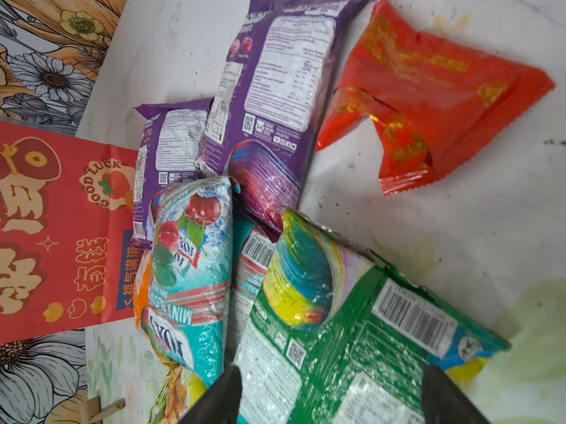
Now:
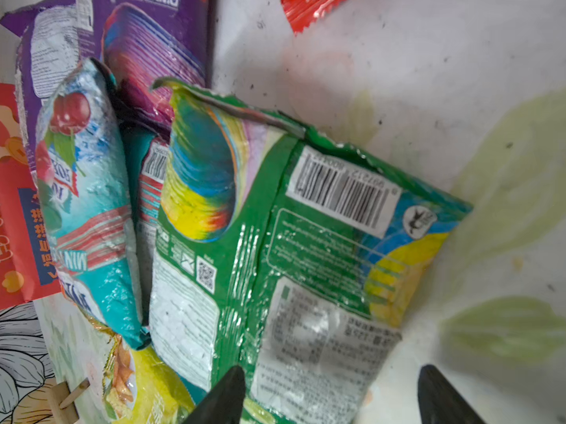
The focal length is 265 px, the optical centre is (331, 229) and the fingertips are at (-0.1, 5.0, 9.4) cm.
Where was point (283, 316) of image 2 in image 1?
[357, 401]
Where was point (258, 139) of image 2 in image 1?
[352, 266]
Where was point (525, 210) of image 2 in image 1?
[550, 354]
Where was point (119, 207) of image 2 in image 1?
[224, 280]
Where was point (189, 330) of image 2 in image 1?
[270, 392]
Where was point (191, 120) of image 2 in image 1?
[301, 238]
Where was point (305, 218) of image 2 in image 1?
[384, 332]
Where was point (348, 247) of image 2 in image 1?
[415, 360]
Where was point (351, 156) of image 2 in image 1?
[422, 294]
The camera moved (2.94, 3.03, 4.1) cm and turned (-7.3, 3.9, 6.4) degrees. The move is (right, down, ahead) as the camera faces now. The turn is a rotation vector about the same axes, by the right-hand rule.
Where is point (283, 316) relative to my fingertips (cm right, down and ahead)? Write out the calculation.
In image 1: (357, 401)
Lens distortion: small
Corrected for the turn = (357, 401) rotated by (7.3, -3.9, -6.4) degrees = (354, 353)
Shift in x = 354 - 283 = 71 px
Pixels from centre = 354 - 331 = 23 px
Depth = (focal length * move right - pixels from centre * move ahead) / shift = (265 * 2.94 - 23 * 4.1) / 71 = (779.1 - 94.3) / 71 = 684.8 / 71 = 9.6 cm
Right of the camera ~ -1.8 cm
Down from the camera ~ 3.0 cm
Offset = (right, down, depth) - fingertips = (-1.8, 3.0, 9.6) - (-0.1, 5.0, 9.4) = (-1.7, -2.0, 0.2) cm
If I closed now, would that point be between the fingertips? maybe
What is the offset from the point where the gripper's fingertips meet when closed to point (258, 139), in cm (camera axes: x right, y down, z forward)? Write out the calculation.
In image 1: (352, 266)
Lens distortion: small, but non-square pixels can throw off triangulation
Depth by eye ~ 9.5 cm
Right of the camera ~ -2.6 cm
Down from the camera ~ -3.0 cm
Offset = (right, down, depth) - fingertips = (-2.6, -3.0, 9.5) - (-0.1, 5.0, 9.4) = (-2.5, -8.0, 0.1) cm
If I closed now, would that point be between the fingertips? no
